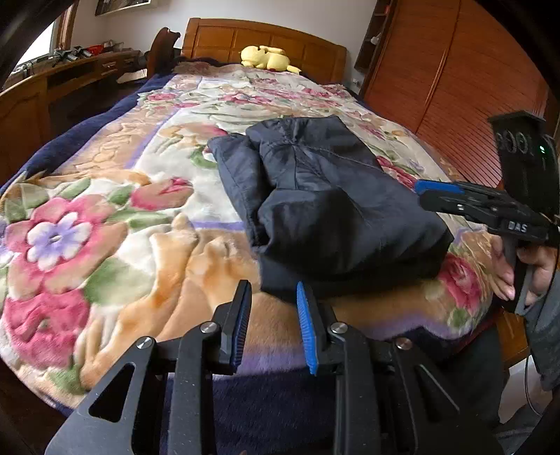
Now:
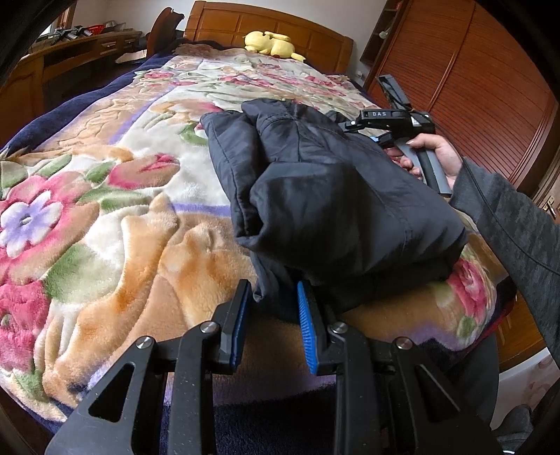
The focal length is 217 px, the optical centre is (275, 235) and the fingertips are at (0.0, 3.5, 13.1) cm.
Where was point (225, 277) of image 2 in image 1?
[240, 275]
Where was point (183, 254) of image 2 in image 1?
[206, 261]
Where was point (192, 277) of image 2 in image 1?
[214, 278]
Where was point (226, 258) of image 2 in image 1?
[239, 262]
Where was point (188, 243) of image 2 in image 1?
[208, 253]
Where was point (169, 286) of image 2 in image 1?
[196, 286]
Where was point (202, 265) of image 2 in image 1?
[221, 268]
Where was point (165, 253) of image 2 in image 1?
[190, 262]
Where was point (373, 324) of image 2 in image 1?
[364, 314]
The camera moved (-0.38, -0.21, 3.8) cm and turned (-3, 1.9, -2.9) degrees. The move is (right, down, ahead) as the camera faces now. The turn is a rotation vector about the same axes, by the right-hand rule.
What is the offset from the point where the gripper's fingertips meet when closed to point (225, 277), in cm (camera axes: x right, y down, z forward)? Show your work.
Same point in image 1: (240, 275)
Lens distortion: too large to triangulate
Depth ≈ 12.3 cm
Right of the camera = (x - centre x) * depth / focal length = (225 - 275) * 12.3 / 217 = -2.8 cm
Down from the camera = (y - centre y) * depth / focal length = (277 - 235) * 12.3 / 217 = 2.4 cm
Offset = (right, down, depth) - fingertips = (-2.8, 2.4, 12.3) - (0.0, 3.5, 13.1) = (-2.8, -1.1, -0.8) cm
If I closed now, would that point be between the fingertips? maybe
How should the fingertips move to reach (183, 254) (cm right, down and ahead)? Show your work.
Same point in image 1: (206, 261)
Lens distortion: too large to triangulate
Depth ≈ 12.8 cm
Right of the camera ≈ -5.8 cm
Down from the camera ≈ 1.2 cm
Offset = (right, down, depth) - fingertips = (-5.8, 1.2, 12.8) - (0.0, 3.5, 13.1) = (-5.8, -2.3, -0.3) cm
If I closed now, would that point be between the fingertips? no
